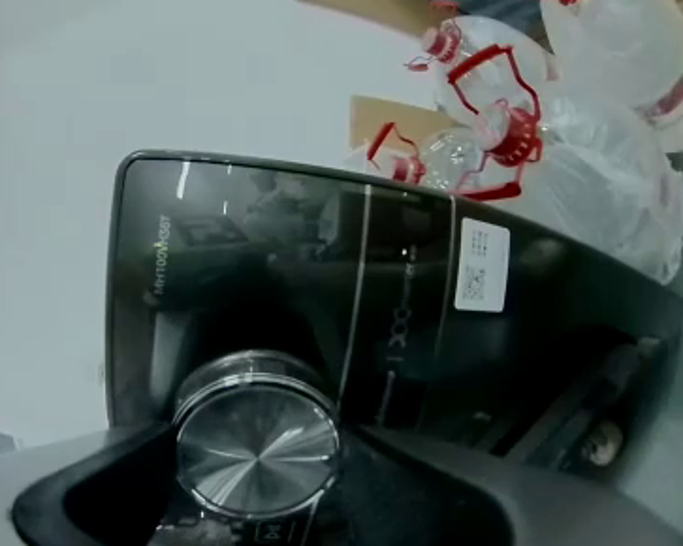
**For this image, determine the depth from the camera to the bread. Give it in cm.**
not in frame

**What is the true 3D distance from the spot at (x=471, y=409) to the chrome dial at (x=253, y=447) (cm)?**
10.6 cm

